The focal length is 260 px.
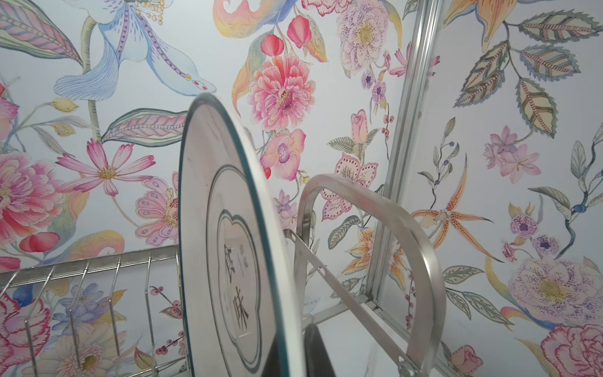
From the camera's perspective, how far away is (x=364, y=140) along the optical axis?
592 millimetres

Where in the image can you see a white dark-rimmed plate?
[237, 250]

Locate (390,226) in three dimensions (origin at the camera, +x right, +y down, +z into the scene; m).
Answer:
(0.057, 0.023, 0.165)

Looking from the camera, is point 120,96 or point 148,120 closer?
point 120,96

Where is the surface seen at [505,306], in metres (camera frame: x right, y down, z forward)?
(0.386, 0.208, 0.486)

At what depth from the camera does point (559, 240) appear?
420 millimetres

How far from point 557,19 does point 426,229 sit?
40.3cm

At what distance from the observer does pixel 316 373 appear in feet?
0.23

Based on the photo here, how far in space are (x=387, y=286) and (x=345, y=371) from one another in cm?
28.0

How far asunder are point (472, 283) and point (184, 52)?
660 mm

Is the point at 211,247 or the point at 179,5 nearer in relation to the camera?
the point at 211,247

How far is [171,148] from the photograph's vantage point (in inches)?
15.50

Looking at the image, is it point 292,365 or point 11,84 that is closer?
point 292,365

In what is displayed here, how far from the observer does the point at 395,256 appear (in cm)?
69.2

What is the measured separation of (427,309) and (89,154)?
42.1 centimetres

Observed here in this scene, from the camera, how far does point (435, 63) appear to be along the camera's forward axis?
1.856 feet

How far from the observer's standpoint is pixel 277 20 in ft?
1.38

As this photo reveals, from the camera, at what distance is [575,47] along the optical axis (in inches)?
15.39
